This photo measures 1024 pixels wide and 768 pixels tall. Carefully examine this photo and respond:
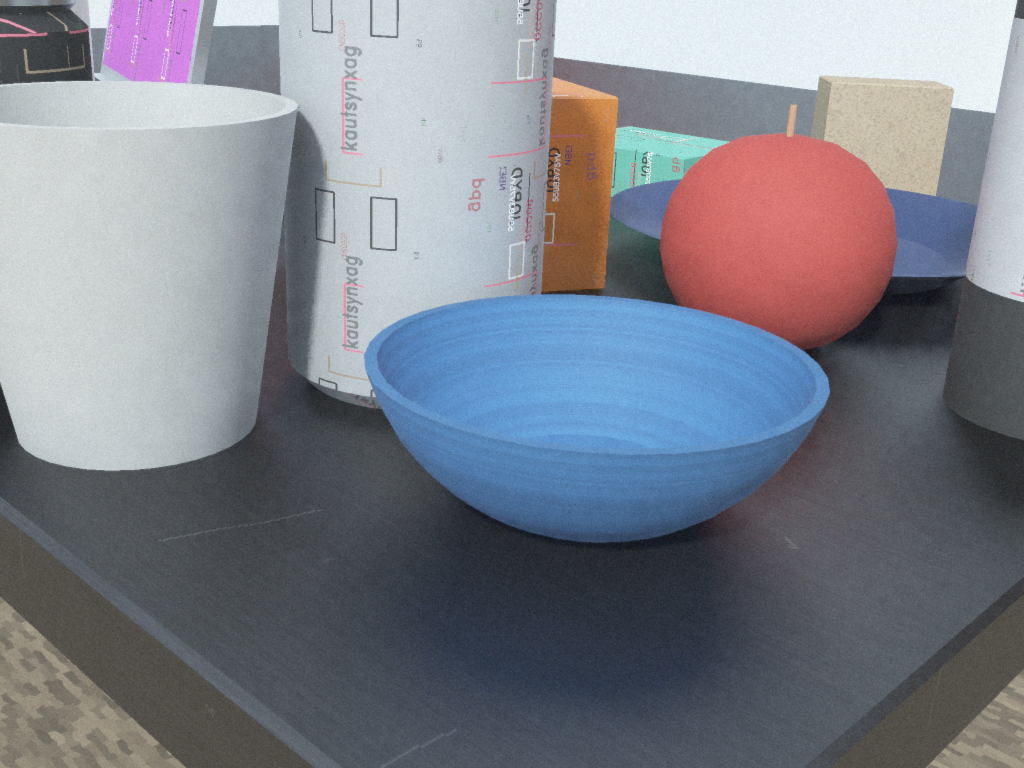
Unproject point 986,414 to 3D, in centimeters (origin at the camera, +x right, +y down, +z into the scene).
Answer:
(14.1, 0.9, 34.0)

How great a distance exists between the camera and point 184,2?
746 mm

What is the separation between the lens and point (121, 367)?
0.275 metres

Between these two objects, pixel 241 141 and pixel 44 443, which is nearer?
pixel 241 141

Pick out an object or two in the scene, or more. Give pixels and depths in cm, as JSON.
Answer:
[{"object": "box", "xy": [887, 126], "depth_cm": 61.3}, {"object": "cup", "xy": [137, 265], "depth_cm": 26.4}]

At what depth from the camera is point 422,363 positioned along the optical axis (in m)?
0.298

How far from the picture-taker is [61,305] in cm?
26.6

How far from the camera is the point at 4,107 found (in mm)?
307

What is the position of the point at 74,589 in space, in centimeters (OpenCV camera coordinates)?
(-9.5, 4.5, 24.8)

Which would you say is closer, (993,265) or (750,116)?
(993,265)

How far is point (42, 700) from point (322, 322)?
114.1cm

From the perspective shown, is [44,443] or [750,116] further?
[750,116]

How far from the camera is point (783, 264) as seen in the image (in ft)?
1.170

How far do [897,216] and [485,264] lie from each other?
12.84 inches

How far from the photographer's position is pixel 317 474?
29.2 cm

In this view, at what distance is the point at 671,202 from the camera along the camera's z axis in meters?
0.389

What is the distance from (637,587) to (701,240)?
0.509 feet

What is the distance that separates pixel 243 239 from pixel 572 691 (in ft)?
0.452
